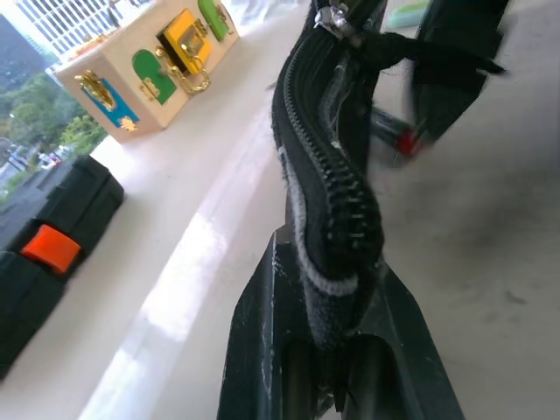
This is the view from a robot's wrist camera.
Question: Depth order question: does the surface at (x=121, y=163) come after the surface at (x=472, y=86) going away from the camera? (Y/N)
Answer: Y

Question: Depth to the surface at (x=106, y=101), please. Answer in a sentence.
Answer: Seen from the camera, the surface at (x=106, y=101) lies at a depth of 16.9 in.

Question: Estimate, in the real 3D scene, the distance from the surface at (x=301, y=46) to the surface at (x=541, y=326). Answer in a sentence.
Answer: Taking depth into account, the surface at (x=301, y=46) and the surface at (x=541, y=326) are 4.7 in apart.

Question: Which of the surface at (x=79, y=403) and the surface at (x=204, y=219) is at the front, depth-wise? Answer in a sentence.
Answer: For the surface at (x=79, y=403) versus the surface at (x=204, y=219), closer to the camera is the surface at (x=79, y=403).

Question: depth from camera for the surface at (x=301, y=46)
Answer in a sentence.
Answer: The distance from the camera to the surface at (x=301, y=46) is 3.4 in.

